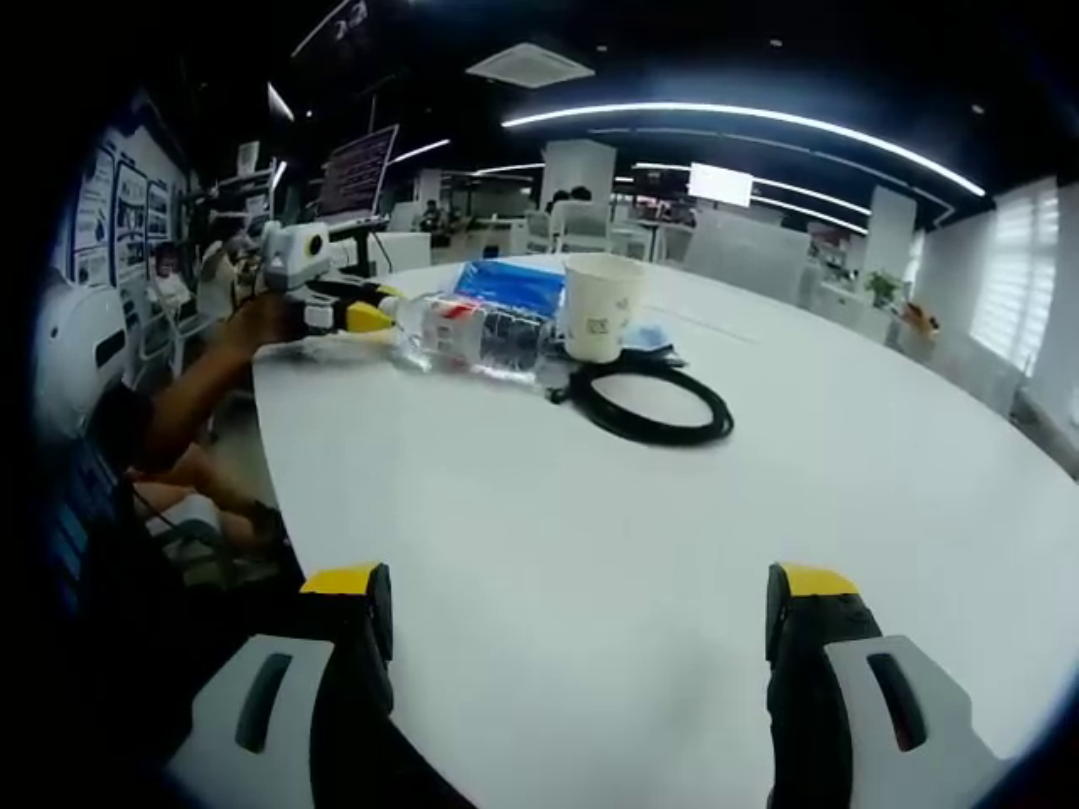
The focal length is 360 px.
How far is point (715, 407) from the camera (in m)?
0.294
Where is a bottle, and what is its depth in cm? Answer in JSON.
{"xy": [450, 329], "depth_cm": 30.5}
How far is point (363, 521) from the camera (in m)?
0.163
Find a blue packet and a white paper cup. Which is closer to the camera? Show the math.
Blue packet: at (511, 285), depth ≈ 37.4 cm
White paper cup: at (604, 282), depth ≈ 26.8 cm
Depths: 26.8 < 37.4
Closer to the camera: white paper cup
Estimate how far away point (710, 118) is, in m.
2.902
